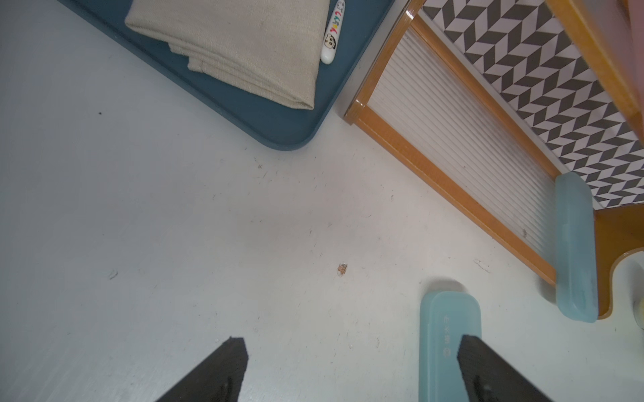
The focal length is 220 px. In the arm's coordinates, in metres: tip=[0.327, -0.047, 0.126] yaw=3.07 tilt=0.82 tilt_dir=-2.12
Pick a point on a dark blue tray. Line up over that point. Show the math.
Dark blue tray: at (243, 115)
Spot straight below the gripper: (284, 307)
Offset right in the image ≈ -0.048 m
Offset up in the image ≈ 0.160 m
Image right, in the arm's axes = (cos(yaw), sin(yaw)) = (cos(3.07), sin(3.07)) = (-0.997, 0.072)
Image up, in the arm's axes = (-sin(yaw), cos(yaw)) = (-0.072, -0.997)
Move = offset right × image right + offset up × image up = -0.048 × (-0.997, 0.072) + 0.160 × (-0.072, -0.997) = (0.036, -0.163) m
Target = tip + move = (0.327, -0.047) + (0.036, -0.163) = (0.363, -0.210) m
Distance to move = √(0.036² + (-0.163)²) = 0.167 m
Lined up already (within 0.02 m)? 0.167 ≥ 0.02, so no
